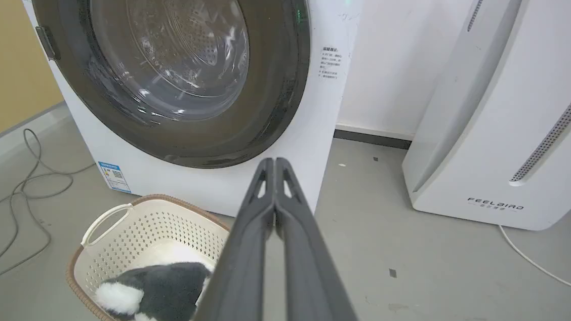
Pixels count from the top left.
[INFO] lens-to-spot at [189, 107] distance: 50.4 cm
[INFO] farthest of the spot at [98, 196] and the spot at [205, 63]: the spot at [98, 196]
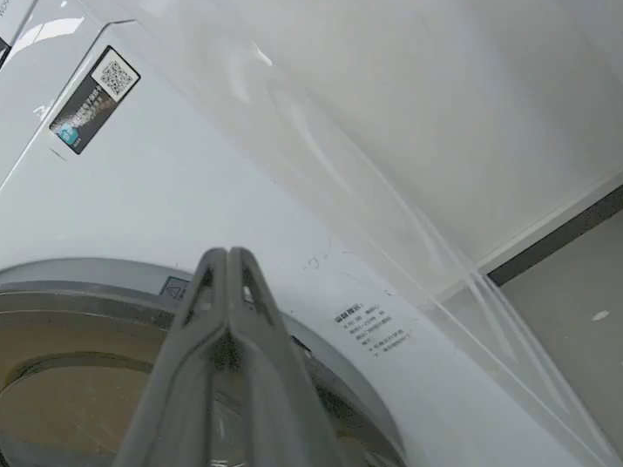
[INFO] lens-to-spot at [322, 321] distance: 30.4 cm
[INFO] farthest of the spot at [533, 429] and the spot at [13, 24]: the spot at [533, 429]
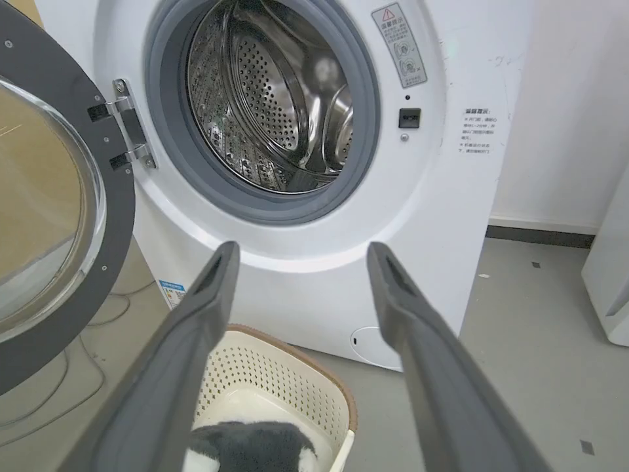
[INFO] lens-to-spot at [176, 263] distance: 62.8 cm
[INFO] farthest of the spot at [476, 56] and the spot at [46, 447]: the spot at [46, 447]
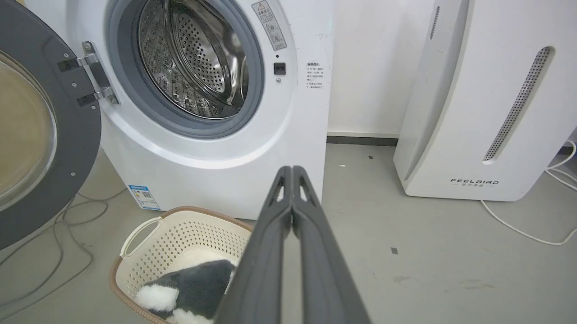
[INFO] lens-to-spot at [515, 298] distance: 48.9 cm
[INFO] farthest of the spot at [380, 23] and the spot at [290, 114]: the spot at [380, 23]
